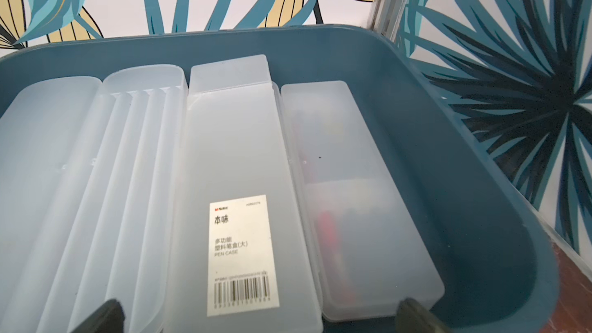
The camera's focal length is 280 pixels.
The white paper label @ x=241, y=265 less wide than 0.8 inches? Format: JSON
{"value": false}
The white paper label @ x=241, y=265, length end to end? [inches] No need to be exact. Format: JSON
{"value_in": 2}
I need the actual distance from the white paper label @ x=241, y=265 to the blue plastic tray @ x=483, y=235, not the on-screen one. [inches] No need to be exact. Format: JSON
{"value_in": 5}
